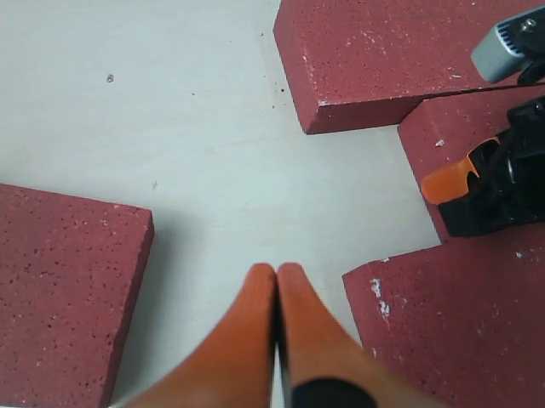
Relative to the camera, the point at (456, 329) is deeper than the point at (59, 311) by 4.4 centimetres.
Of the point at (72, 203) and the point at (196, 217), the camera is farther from the point at (196, 217).
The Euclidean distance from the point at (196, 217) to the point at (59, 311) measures 11.7 centimetres.
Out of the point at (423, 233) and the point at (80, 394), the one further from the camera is the point at (423, 233).
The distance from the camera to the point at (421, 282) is 29.2 centimetres.
